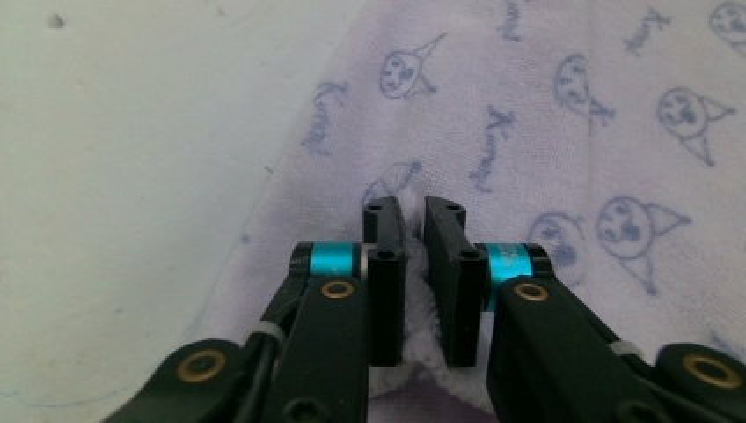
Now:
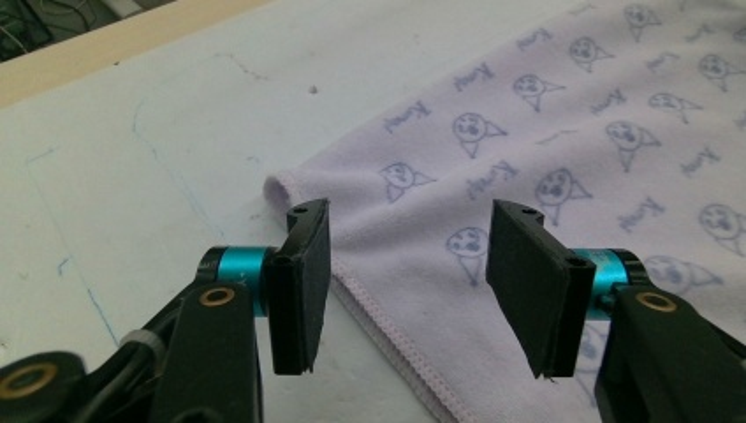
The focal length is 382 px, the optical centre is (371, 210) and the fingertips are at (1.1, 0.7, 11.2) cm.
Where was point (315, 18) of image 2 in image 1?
out of view
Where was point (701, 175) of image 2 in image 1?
[651, 48]
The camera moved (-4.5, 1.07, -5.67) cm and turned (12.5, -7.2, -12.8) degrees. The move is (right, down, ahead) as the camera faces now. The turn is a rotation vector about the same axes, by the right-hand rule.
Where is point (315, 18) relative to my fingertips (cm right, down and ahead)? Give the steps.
Same point in image 1: out of view, so can't triangulate
Estimated depth ≈ 26.1 cm
Right of the camera = (x - centre x) · depth / focal length = (315 - 371) · 26.1 / 382 = -3.8 cm
Down from the camera = (y - centre y) · depth / focal length = (18 - 210) · 26.1 / 382 = -13.1 cm
From the fingertips = (right, down, depth) - fingertips = (-3.8, -13.1, 26.1) - (1.1, 0.7, 11.2) = (-4.9, -13.8, 14.9) cm
Would the fingertips close on that exact spot? no
